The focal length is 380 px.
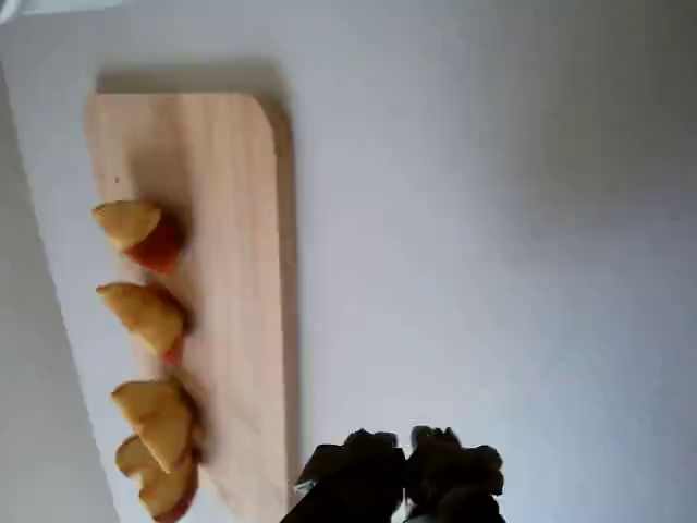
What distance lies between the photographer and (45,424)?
1.419ft

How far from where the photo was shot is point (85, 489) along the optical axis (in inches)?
18.89

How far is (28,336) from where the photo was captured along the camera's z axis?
15.67 inches

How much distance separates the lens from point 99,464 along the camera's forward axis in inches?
19.06

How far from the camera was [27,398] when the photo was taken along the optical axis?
0.41 meters

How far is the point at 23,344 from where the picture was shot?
397 millimetres

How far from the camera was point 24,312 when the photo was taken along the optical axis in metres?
0.39

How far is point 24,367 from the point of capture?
0.40 meters

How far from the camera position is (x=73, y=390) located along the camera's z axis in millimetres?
442
